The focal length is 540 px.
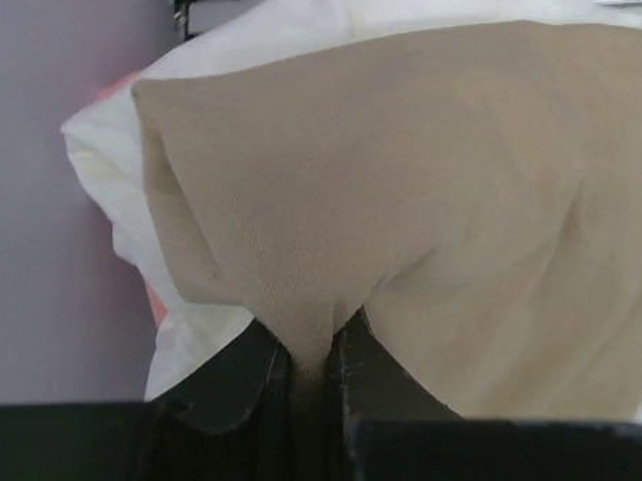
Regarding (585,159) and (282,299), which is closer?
(282,299)

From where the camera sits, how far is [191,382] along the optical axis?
86 mm

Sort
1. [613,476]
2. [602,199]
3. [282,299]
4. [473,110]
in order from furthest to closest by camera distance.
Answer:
[602,199] → [473,110] → [282,299] → [613,476]

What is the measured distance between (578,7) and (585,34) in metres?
0.040

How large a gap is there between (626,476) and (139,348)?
34.6 cm

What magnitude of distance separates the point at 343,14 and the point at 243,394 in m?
0.237

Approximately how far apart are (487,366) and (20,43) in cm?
24.8

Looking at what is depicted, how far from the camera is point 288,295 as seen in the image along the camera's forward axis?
112 millimetres

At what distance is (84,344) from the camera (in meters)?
0.300

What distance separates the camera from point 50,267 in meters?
0.276

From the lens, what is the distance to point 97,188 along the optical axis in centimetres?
27.5

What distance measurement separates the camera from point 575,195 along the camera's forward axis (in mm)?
213

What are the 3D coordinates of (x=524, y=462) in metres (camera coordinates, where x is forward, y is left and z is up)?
(0.032, -0.012, -0.013)

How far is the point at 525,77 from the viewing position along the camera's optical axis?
8.46 inches

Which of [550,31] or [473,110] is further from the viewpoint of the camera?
[550,31]

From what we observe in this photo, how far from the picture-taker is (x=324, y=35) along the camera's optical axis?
0.894 ft

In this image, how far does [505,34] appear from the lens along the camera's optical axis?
22.9 cm

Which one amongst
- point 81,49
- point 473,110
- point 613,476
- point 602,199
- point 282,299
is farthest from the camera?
point 81,49

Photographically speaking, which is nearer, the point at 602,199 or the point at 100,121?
the point at 602,199

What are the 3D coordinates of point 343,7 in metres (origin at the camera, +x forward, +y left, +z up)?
(0.271, -0.012, 0.120)

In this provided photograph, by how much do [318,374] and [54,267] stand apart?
0.750 feet

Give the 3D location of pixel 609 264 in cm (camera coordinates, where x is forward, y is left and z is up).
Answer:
(22.1, -12.1, -1.0)

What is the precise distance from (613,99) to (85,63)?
26.6cm
